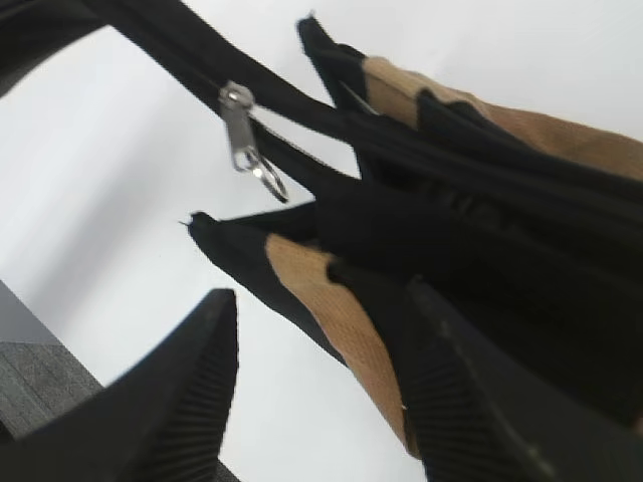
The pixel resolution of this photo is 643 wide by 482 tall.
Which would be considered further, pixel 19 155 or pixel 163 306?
pixel 19 155

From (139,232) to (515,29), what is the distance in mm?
316

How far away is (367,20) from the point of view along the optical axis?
362 millimetres

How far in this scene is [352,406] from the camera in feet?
1.082

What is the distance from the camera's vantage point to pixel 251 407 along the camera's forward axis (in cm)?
35.4

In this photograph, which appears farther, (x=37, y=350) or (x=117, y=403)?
(x=37, y=350)

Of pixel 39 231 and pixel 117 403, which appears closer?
pixel 117 403

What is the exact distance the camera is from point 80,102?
1.519 feet

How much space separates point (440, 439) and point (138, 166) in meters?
0.387

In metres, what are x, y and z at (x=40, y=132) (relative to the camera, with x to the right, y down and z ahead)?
(-0.269, -0.086, 0.473)

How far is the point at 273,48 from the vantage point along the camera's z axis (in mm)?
385

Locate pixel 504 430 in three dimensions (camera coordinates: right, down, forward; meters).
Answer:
(0.024, 0.027, 0.065)

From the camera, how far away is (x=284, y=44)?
1.255 feet

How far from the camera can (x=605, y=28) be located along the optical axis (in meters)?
0.300

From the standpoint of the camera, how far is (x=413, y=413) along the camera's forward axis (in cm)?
10.7

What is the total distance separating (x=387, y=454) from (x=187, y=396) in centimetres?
27.4

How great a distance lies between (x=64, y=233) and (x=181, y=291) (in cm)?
13.6

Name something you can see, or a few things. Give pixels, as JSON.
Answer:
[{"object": "tan strap", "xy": [332, 302]}]
